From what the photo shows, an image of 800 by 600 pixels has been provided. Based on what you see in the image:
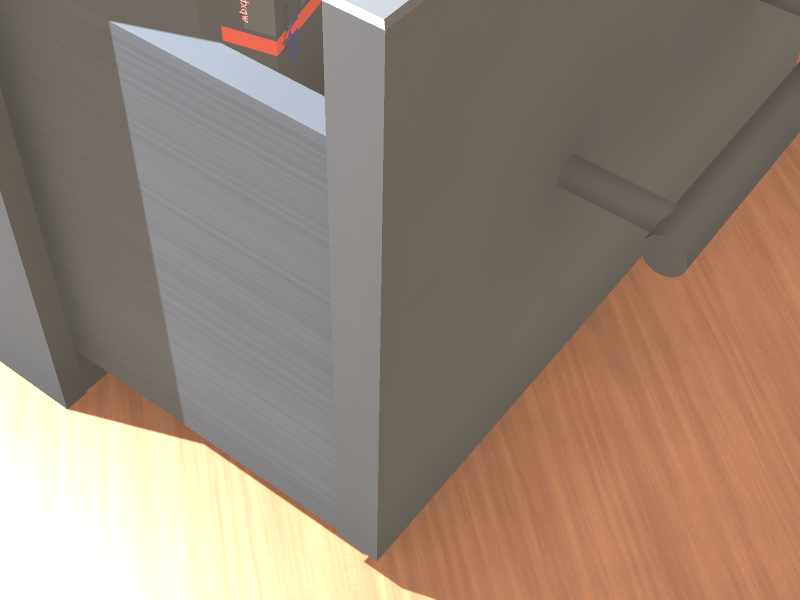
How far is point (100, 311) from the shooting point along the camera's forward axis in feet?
1.02

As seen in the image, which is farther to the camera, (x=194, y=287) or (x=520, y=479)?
(x=520, y=479)

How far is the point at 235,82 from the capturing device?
0.22m

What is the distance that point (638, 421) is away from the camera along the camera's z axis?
1.103 feet

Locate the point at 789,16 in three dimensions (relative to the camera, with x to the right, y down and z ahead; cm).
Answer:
(11.9, -8.7, 37.4)

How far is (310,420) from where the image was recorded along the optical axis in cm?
27.6

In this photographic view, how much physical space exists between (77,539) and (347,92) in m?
0.17

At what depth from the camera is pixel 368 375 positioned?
0.798 feet

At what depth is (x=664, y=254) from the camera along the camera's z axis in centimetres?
25.6

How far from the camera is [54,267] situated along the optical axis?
31.3 cm

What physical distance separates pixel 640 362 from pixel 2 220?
0.584ft

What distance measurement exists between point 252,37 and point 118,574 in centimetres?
15.8

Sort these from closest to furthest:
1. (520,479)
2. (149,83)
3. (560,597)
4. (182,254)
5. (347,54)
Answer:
(347,54) < (149,83) < (182,254) < (560,597) < (520,479)

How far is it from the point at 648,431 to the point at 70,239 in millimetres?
161

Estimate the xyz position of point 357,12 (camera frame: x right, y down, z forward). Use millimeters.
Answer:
(-6, -43, 181)

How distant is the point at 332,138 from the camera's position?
20.3 centimetres

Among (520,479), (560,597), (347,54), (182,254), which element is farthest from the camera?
(520,479)

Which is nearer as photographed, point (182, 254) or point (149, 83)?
point (149, 83)

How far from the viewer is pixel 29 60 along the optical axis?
0.837 ft

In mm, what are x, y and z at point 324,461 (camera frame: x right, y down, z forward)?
(-18, 38, 284)

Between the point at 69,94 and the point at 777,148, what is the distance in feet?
0.51

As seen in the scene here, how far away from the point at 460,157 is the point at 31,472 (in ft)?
0.53
